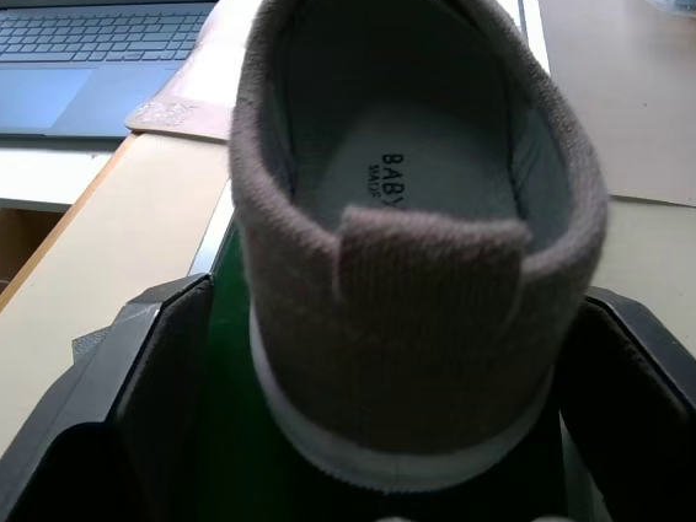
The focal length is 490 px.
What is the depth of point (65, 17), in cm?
50.8
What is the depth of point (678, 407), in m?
0.061
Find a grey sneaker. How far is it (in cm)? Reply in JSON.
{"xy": [421, 193], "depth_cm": 10.0}
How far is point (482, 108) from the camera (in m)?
0.093
